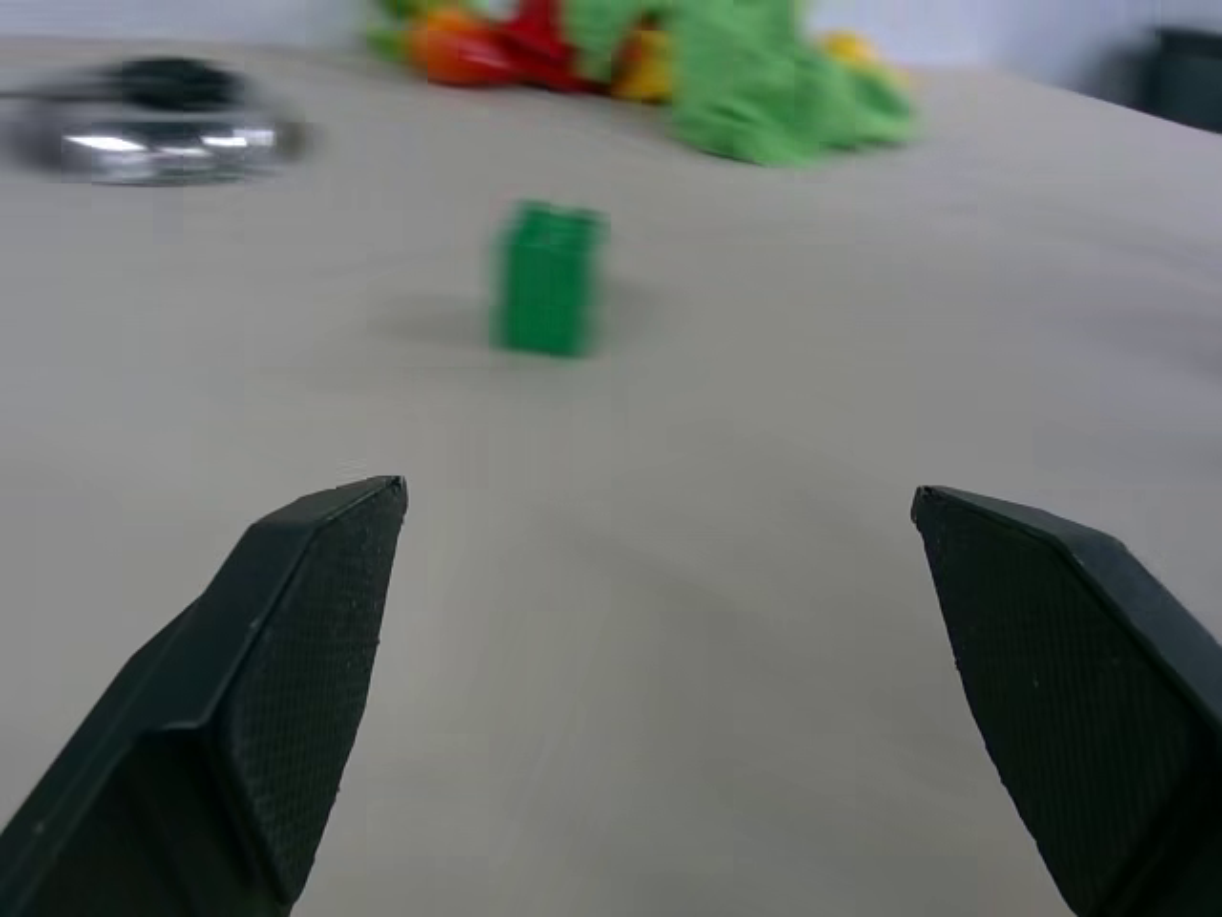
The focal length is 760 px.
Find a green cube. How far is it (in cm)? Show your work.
Position in the image: (547, 277)
Edge pixels: (496, 273), (597, 284)
Apparent size = √((597 − 496)² + (284 − 273)²) = 102 px
Real size ≈ 3.3 cm
Distance from the camera = focal length × real size / apparent size = 760 × 3.3 / 102 = 24.6 cm
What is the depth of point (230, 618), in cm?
6.4
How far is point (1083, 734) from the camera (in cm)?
6.8
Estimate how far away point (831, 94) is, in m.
0.459
